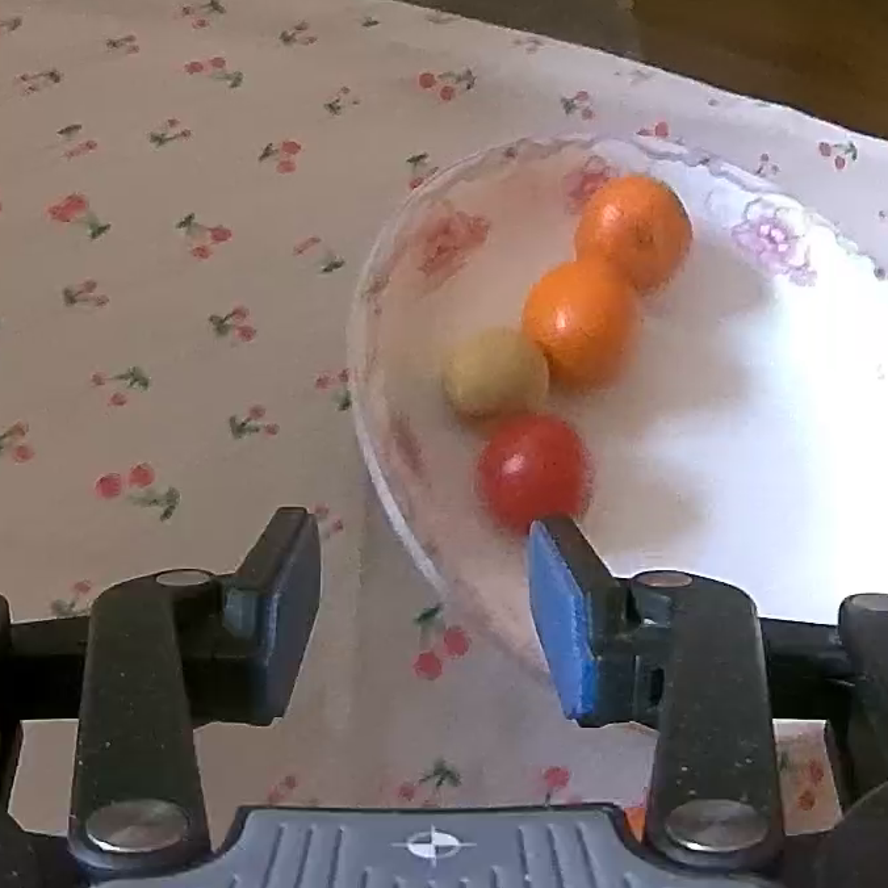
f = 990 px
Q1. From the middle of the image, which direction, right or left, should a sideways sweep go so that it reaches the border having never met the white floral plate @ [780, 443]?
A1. left

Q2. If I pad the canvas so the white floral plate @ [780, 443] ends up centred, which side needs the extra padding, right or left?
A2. right

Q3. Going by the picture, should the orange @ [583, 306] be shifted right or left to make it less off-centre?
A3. left

